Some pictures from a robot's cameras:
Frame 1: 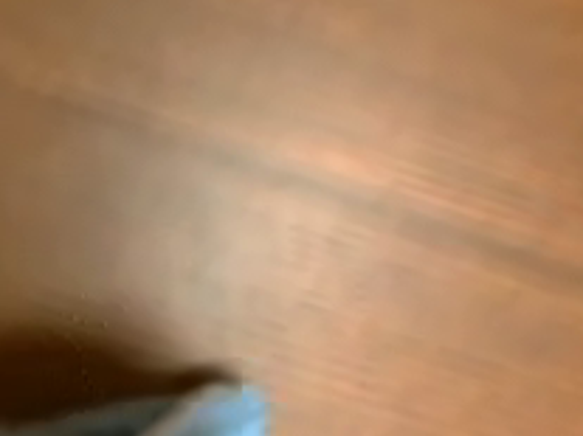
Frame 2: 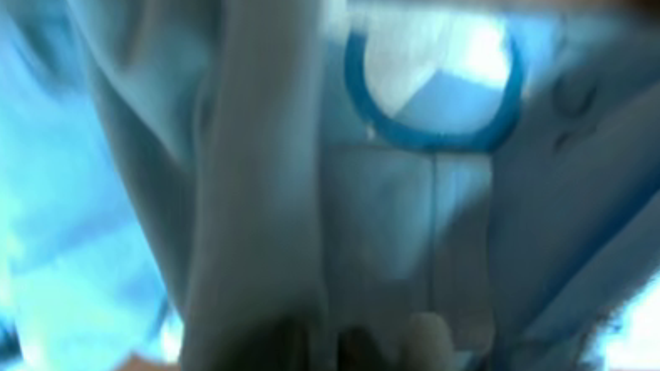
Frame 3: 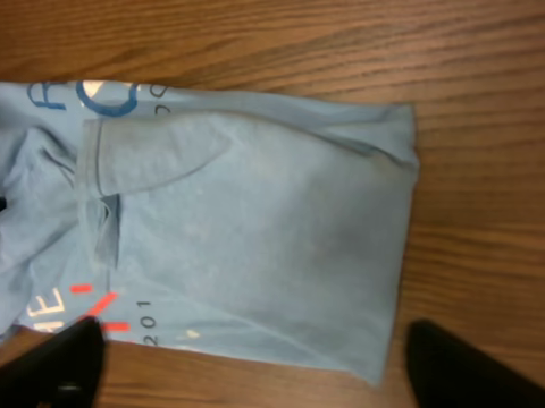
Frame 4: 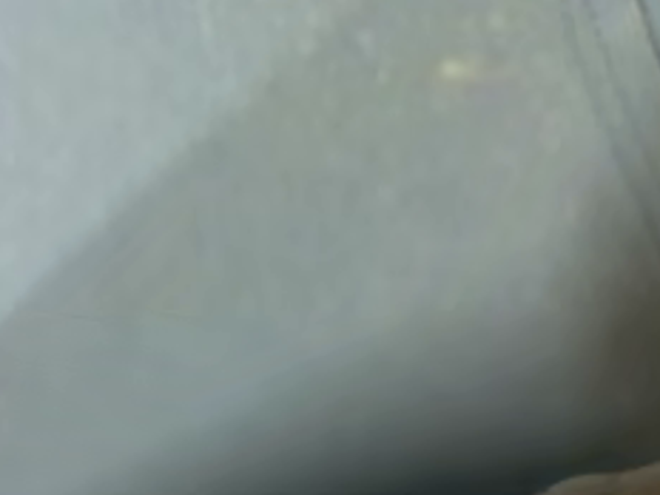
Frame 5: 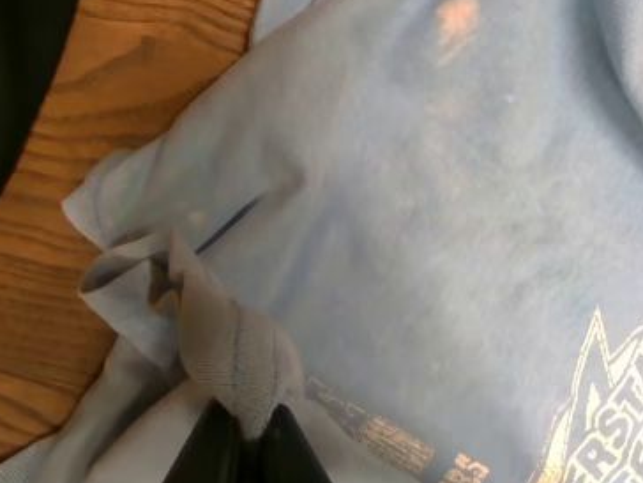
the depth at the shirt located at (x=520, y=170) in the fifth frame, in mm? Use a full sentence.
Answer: The camera sees the shirt located at (x=520, y=170) in the fifth frame at a depth of 194 mm.
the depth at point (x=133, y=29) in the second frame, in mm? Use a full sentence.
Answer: From where the picture was taken, point (x=133, y=29) in the second frame is about 177 mm away.
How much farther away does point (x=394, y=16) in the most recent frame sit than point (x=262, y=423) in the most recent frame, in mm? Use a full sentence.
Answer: Relative to point (x=262, y=423) in the most recent frame, point (x=394, y=16) in the most recent frame is further back by 97 mm.
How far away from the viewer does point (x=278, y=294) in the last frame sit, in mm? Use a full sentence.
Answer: Along the camera's viewing axis, point (x=278, y=294) in the last frame is 188 mm out.
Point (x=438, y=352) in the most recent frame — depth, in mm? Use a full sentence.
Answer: The depth of point (x=438, y=352) in the most recent frame is 196 mm.
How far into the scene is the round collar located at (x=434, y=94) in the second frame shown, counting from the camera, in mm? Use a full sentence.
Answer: The depth of the round collar located at (x=434, y=94) in the second frame shown is 210 mm.
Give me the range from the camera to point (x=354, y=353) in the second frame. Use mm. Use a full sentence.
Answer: The camera sees point (x=354, y=353) in the second frame at a depth of 80 mm.
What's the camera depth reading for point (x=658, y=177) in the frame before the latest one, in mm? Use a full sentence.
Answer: The scene depth at point (x=658, y=177) in the frame before the latest one is 167 mm.
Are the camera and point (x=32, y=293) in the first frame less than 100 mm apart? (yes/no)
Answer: no
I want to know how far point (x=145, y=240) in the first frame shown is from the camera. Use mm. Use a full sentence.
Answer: The range from the camera to point (x=145, y=240) in the first frame shown is 279 mm.
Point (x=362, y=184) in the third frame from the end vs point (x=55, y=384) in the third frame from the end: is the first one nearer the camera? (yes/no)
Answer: no
